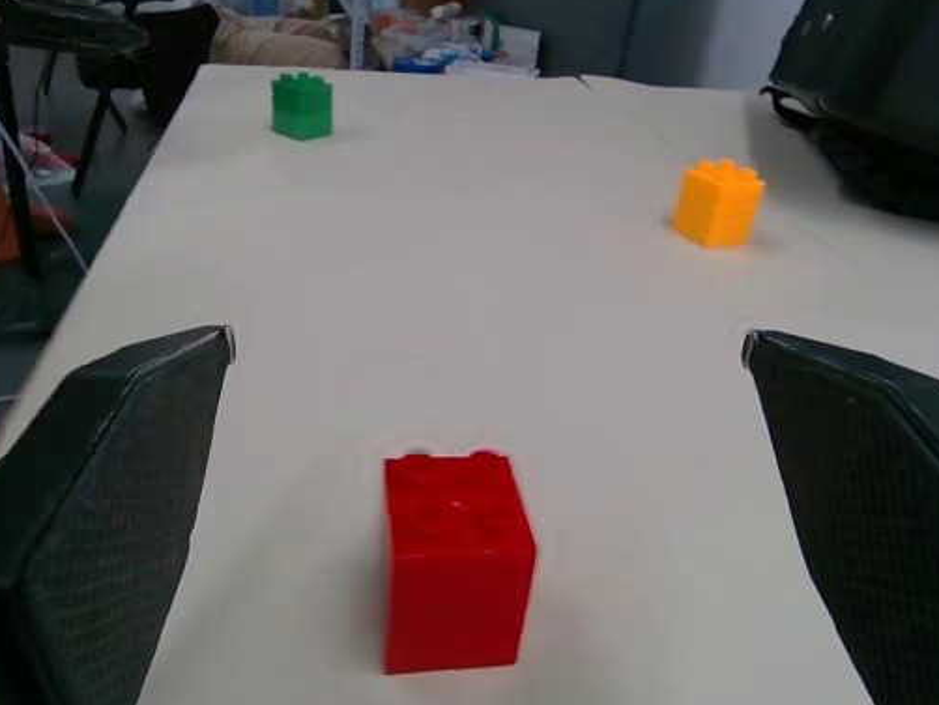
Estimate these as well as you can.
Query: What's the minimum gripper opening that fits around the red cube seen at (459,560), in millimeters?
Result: 32
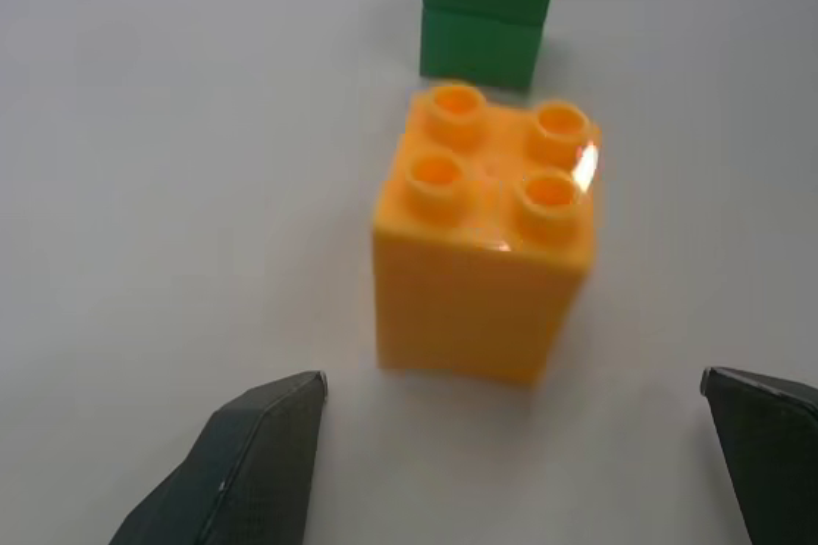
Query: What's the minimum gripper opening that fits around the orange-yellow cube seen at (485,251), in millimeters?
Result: 30
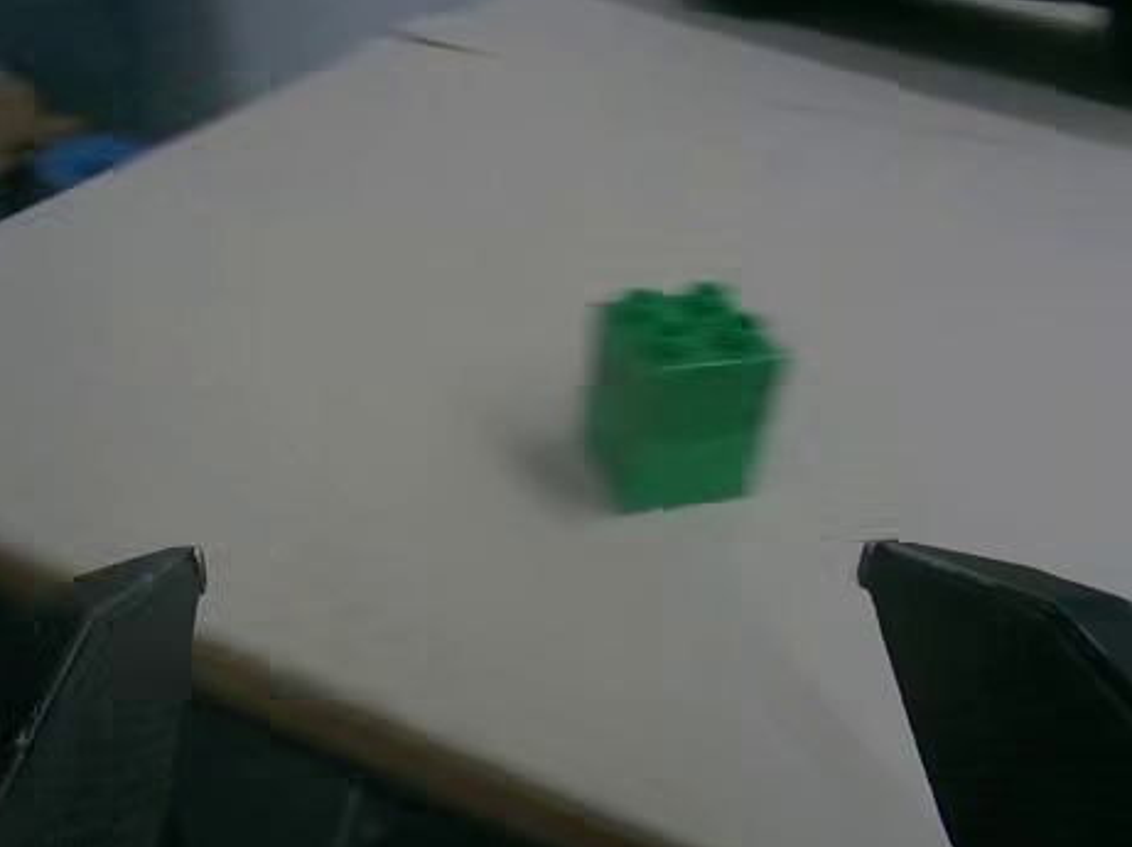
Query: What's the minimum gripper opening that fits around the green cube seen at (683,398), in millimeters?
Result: 44
